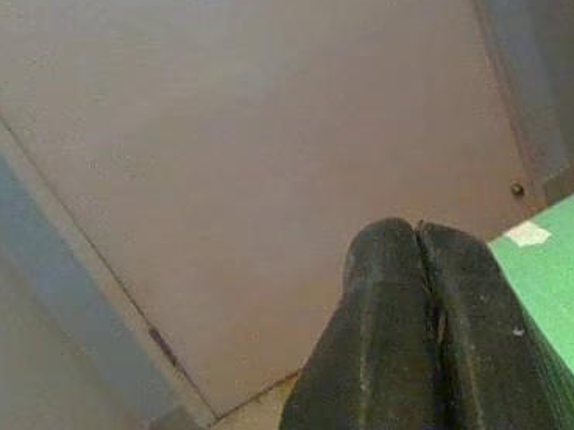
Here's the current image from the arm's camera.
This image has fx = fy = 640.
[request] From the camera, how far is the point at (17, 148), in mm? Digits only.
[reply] 1099
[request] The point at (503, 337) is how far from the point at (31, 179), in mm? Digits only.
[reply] 1145
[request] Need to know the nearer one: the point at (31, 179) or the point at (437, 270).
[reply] point at (437, 270)
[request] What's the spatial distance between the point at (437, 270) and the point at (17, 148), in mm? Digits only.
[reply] 1122
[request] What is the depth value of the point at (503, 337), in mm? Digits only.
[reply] 65
